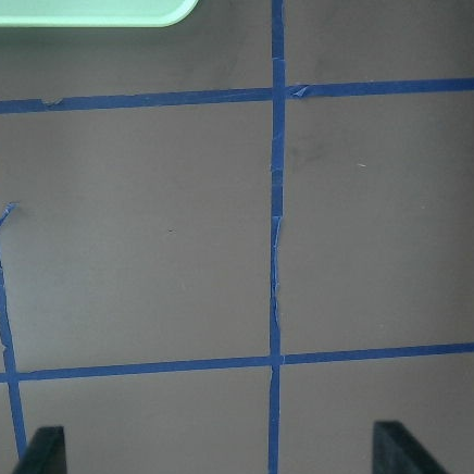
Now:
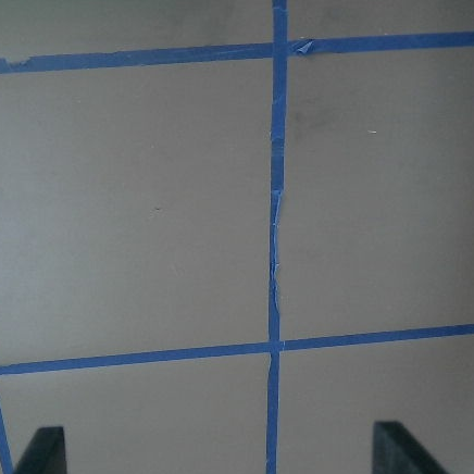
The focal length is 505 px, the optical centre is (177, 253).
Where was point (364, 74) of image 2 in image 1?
[354, 115]
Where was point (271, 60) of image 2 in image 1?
[271, 102]
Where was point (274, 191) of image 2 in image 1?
[274, 217]
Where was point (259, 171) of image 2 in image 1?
[260, 198]
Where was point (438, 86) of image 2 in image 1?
[420, 126]
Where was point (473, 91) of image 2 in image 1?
[452, 130]
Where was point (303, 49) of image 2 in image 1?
[299, 93]
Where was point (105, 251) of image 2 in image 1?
[122, 268]
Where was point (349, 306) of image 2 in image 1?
[344, 323]
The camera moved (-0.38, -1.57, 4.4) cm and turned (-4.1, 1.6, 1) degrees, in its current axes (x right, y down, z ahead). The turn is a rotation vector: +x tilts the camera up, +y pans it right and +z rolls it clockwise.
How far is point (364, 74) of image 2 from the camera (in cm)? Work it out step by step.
Match in image 1: (354, 115)
Lens distortion: small
Without the rotation = (354, 115) rotated by (4.1, -1.6, -1) degrees = (339, 74)
Shift in x = 339 - 364 = -25 px
Pixels from centre = 339 - 177 = 162 px
Depth = (focal length * move right - pixels from centre * move ahead) / shift = (505 * (-0.38) - 162 * 4.4) / (-25) = (-191.9 - 712.8) / (-25) = -904.7 / (-25) = 36.2 cm
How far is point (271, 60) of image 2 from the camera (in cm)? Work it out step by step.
Match in image 1: (271, 102)
Lens distortion: small
Without the rotation = (271, 102) rotated by (4.1, -1.6, -1) degrees = (256, 61)
Shift in x = 256 - 271 = -15 px
Pixels from centre = 256 - 177 = 79 px
Depth = (focal length * move right - pixels from centre * move ahead) / shift = (505 * (-0.38) - 79 * 4.4) / (-15) = (-191.9 - 347.6) / (-15) = -539.5 / (-15) = 36.0 cm
